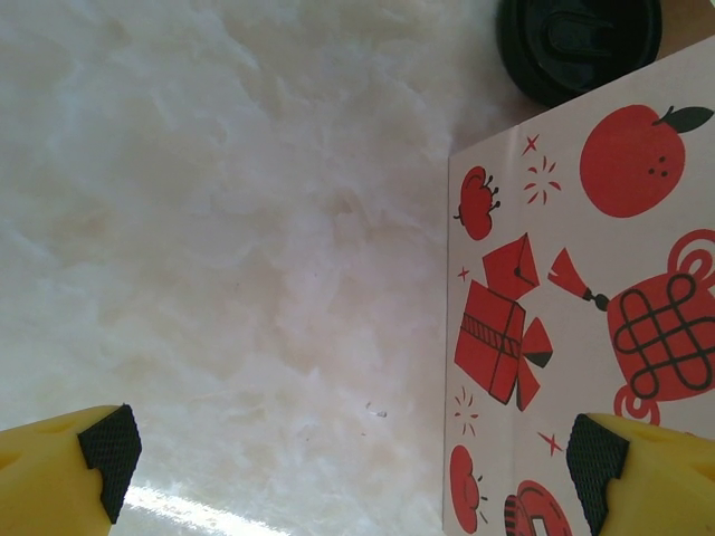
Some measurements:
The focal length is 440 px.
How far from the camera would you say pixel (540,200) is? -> 18.1 centimeters.
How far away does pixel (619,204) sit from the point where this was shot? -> 14.8 centimeters.
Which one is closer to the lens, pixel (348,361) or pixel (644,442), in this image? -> Pixel (644,442).
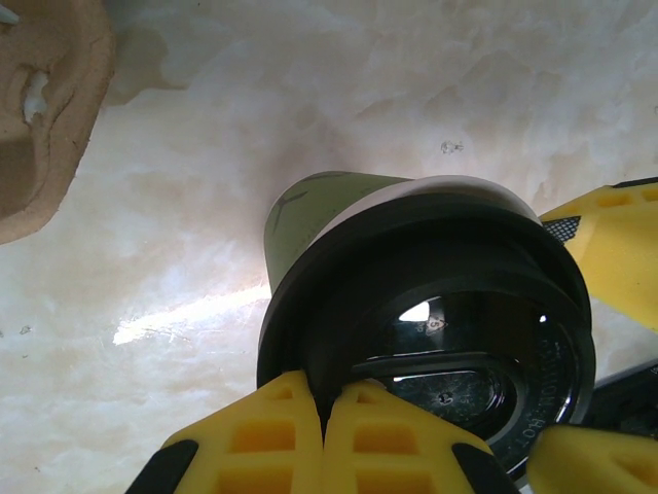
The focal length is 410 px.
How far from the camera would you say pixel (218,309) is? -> 21.2 centimeters.
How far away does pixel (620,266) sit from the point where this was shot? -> 13.5 centimeters.
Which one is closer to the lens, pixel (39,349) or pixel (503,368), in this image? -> Pixel (503,368).
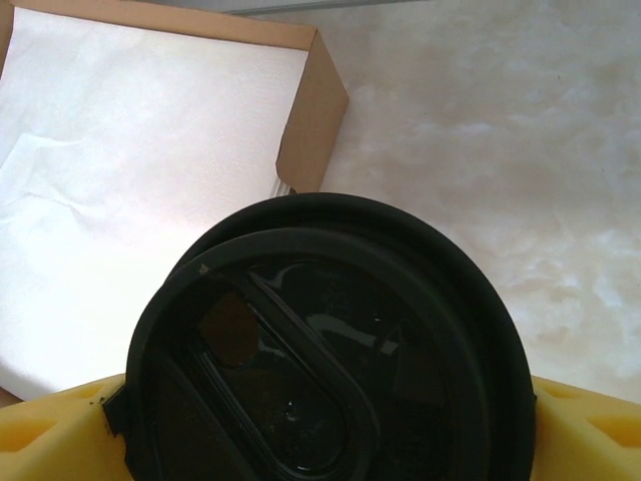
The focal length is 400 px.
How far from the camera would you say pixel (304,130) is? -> 17.4 centimeters.
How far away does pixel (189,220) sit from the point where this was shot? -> 18.0 centimeters.
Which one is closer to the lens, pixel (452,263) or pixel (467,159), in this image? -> Pixel (452,263).
